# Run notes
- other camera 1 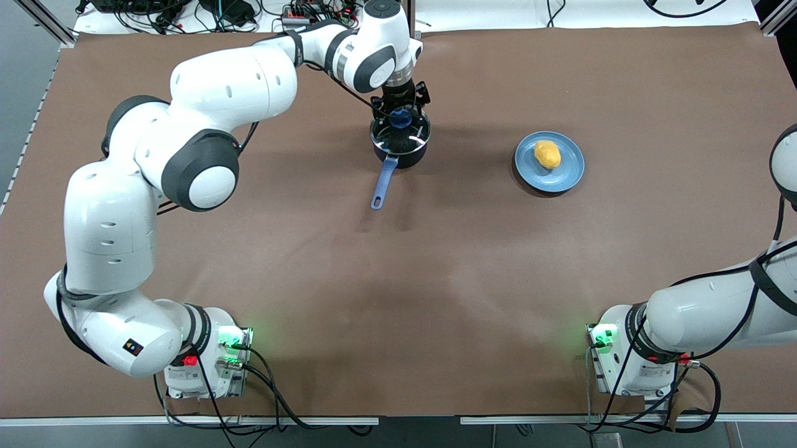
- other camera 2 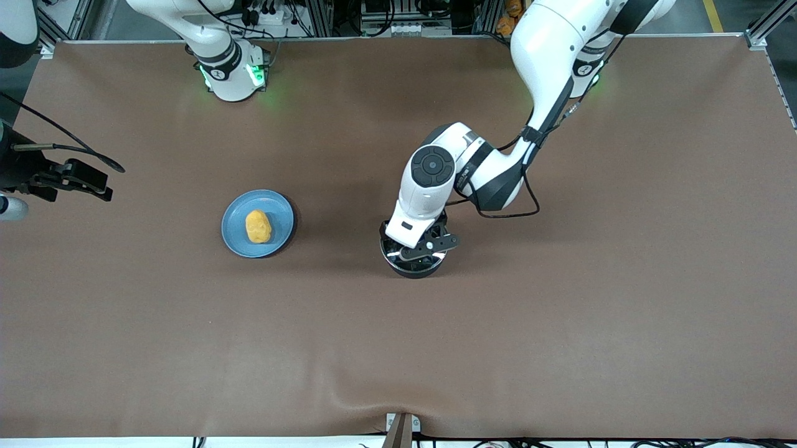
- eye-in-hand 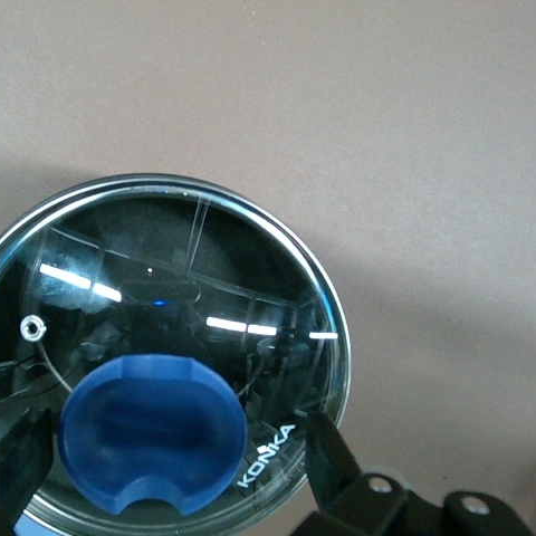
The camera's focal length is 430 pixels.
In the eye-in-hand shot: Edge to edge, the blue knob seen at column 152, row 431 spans 2.4 inches.
